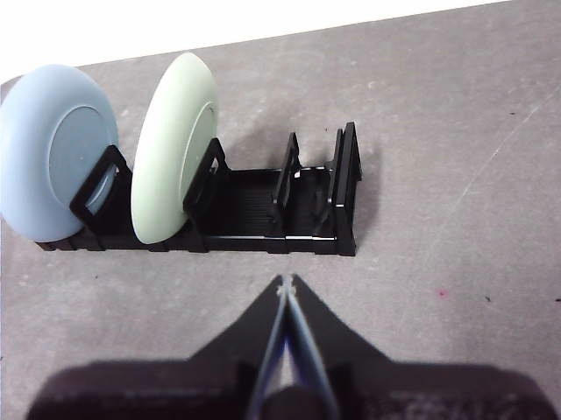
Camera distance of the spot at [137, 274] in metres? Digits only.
0.449
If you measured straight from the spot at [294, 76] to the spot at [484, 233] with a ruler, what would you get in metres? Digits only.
0.390
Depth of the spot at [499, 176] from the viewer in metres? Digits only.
0.418
